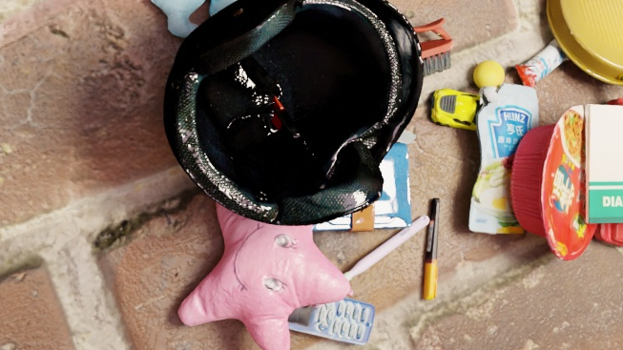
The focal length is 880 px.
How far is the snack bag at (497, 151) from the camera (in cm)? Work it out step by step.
Edge pixels: (510, 83), (498, 234)
Real span: about 19.3 cm
Apparent span = sqrt((510 - 498)^2 + (234 - 83)^2) = 151 px
Depth = focal length * real span / apparent span = 880 * 19.3 / 151 = 112.5 cm
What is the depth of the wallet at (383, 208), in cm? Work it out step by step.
Edge pixels: (404, 143), (316, 231)
Real span: about 14.8 cm
Apparent span = sqrt((404 - 316)^2 + (231 - 143)^2) = 124 px
Depth = focal length * real span / apparent span = 880 * 14.8 / 124 = 105.0 cm
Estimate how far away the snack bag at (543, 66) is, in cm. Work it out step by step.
Edge pixels: (519, 79), (562, 51)
Real span: about 6.9 cm
Apparent span = sqrt((562 - 519)^2 + (79 - 51)^2) = 51 px
Depth = focal length * real span / apparent span = 880 * 6.9 / 51 = 119.1 cm
